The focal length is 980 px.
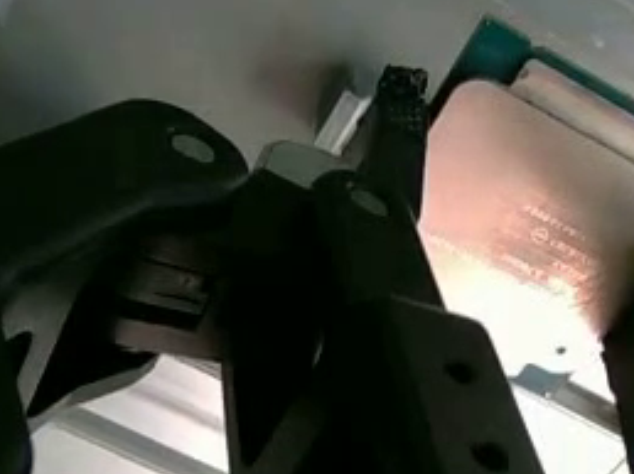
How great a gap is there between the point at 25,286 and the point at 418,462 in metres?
0.037

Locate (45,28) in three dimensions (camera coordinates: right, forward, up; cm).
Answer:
(-5.5, 21.4, 4.3)

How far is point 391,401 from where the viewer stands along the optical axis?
0.080 m

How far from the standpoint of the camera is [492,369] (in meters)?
0.086

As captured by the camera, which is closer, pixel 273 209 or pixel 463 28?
pixel 273 209

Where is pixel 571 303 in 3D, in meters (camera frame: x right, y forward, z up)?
(0.040, 0.149, -0.010)

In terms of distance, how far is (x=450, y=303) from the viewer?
151 mm

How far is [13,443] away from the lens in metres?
0.070

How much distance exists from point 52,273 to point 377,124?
55 mm

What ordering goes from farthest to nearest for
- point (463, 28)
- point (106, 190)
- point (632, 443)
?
point (463, 28) > point (632, 443) > point (106, 190)

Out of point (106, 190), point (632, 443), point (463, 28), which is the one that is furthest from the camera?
point (463, 28)

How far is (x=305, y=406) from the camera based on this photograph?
0.306ft

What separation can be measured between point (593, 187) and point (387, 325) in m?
0.064

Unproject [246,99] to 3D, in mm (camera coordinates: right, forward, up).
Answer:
(-14, 215, 29)

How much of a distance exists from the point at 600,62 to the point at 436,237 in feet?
0.217

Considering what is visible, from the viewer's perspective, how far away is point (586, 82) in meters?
0.136

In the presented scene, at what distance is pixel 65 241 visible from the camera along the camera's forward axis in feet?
0.299

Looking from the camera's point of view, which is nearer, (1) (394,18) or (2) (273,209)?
(2) (273,209)

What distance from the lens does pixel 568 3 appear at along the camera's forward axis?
183 mm

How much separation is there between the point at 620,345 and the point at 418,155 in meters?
0.049

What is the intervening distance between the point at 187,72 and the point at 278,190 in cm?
10.4

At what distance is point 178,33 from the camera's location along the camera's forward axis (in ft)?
0.689
